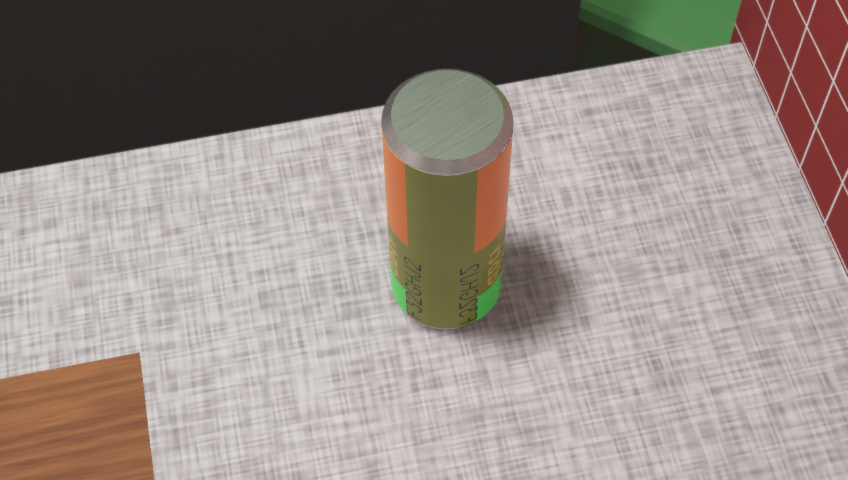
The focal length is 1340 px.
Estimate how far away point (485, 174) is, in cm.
53.3
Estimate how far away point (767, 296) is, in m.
0.643
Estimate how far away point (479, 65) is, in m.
1.172
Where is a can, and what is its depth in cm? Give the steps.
Pixel: (446, 195)
Endpoints: (386, 199), (507, 199)
Size in the image = 507 - 386 = 121 px
Physical size: about 5.1 cm
Distance from the camera = focal length * physical size / size in the image = 1340 * 5.1 / 121 = 56.5 cm
